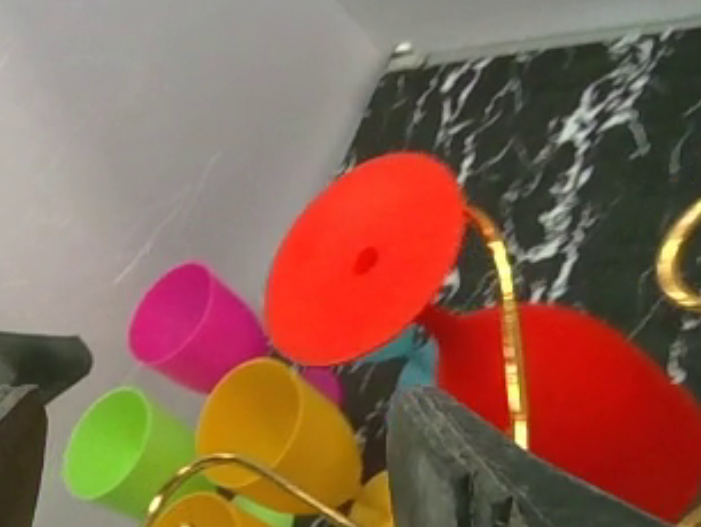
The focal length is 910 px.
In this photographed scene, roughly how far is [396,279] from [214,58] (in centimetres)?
59.8

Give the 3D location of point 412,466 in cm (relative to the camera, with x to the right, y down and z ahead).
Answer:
(0.9, 3.0, 13.5)

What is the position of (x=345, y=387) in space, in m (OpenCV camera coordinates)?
(-0.005, 0.100, 0.730)

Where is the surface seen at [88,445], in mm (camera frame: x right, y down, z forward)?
(-185, 128, 620)

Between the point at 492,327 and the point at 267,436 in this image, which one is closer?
the point at 492,327

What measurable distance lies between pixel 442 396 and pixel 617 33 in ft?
2.295

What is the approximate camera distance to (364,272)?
27.6cm

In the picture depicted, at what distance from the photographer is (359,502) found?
59.0 cm

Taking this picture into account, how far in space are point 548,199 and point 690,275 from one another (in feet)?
0.455

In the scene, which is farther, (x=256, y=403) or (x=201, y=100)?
(x=201, y=100)

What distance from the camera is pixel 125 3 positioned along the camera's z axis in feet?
2.441

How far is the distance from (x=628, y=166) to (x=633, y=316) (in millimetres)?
128

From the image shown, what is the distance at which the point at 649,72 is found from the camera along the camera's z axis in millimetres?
728

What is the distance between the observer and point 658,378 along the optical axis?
340 millimetres

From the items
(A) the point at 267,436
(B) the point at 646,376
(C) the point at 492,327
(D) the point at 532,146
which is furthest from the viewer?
(D) the point at 532,146

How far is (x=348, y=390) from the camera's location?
0.727m

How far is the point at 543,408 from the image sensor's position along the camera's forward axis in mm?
307

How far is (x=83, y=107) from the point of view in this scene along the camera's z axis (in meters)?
0.722

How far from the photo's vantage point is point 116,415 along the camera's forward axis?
620 millimetres

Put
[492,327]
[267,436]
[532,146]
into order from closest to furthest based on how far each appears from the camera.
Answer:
[492,327] < [267,436] < [532,146]

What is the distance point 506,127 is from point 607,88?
0.283 ft
